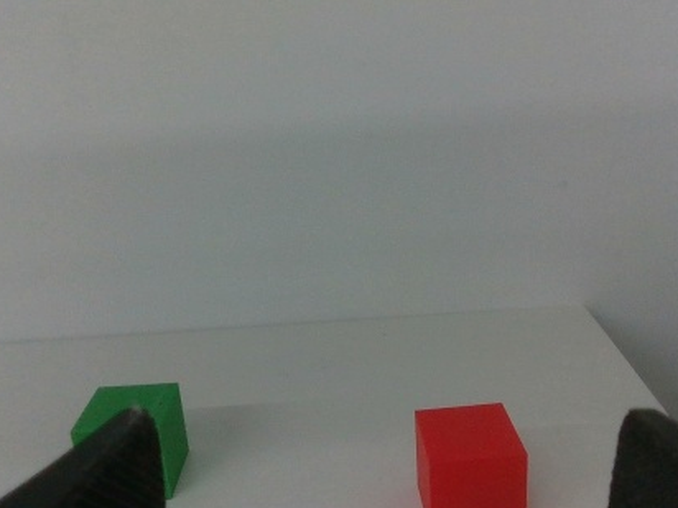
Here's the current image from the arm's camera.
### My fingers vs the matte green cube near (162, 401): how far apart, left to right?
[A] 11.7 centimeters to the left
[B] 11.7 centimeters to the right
A

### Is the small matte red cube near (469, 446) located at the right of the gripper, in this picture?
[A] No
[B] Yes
B

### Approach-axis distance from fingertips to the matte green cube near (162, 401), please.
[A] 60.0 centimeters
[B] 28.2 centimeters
B

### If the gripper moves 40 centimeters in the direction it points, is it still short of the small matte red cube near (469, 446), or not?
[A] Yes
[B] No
B

